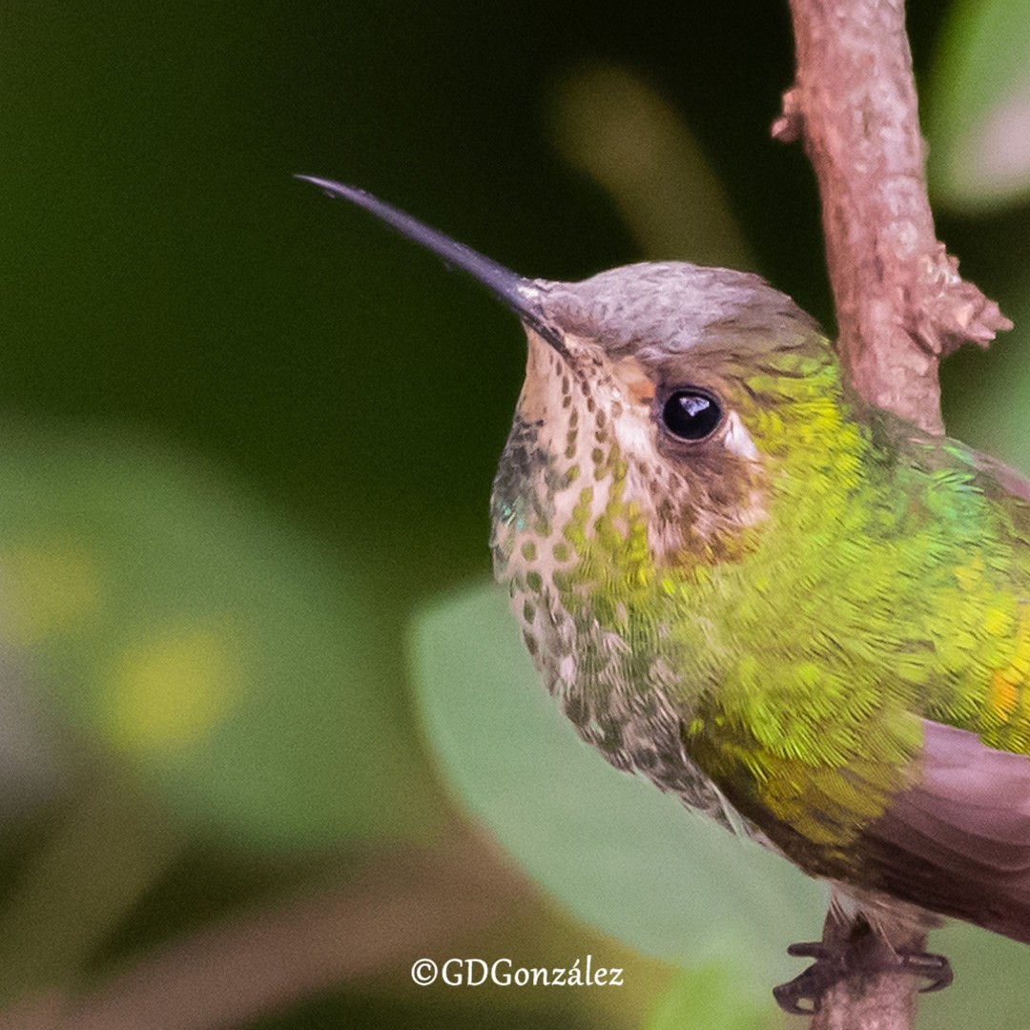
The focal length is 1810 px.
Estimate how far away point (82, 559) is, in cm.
12.9
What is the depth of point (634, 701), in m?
0.121
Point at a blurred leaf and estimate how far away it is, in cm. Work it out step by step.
Position in the image: (595, 812)
Edges: (410, 645), (784, 978)
Apparent span = sqrt((784 - 410)^2 + (978 - 645)^2) = 501 px
Physical span ≈ 3.6 cm
Depth = focal length * physical span / apparent span = 1810 * 3.6 / 501 = 13.0 cm
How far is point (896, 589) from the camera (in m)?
0.119
